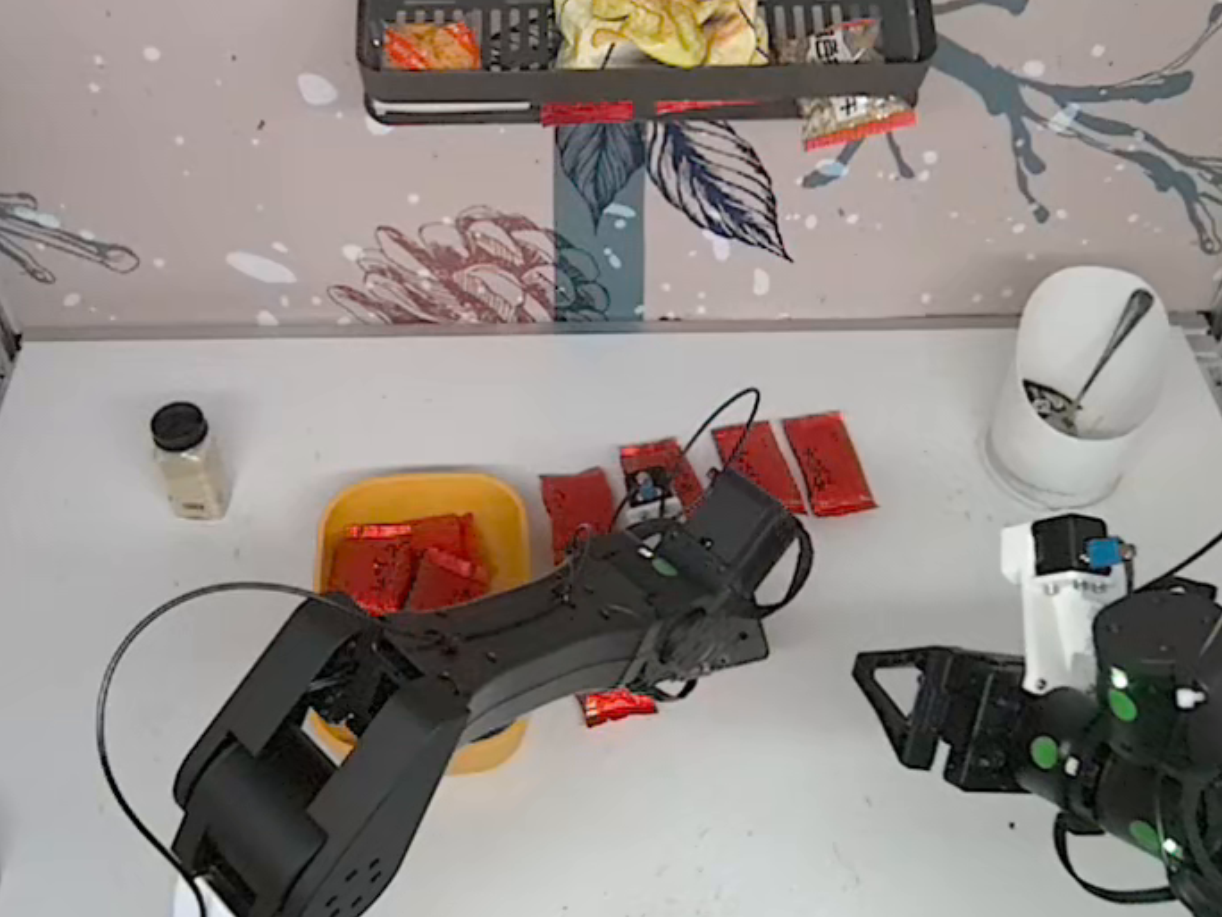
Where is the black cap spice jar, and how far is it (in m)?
(193, 471), 1.044 m
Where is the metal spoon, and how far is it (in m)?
(1062, 412), 1.102 m
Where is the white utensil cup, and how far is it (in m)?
(1085, 376), 1.054 m
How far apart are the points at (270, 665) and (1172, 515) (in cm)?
82.3
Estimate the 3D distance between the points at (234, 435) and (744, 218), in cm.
50.8
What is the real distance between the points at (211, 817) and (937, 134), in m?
0.869
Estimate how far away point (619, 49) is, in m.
0.879
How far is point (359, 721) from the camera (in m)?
0.598
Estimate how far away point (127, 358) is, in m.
1.231
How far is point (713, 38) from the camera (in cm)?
89.1
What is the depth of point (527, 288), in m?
1.248
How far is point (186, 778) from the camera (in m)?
0.574
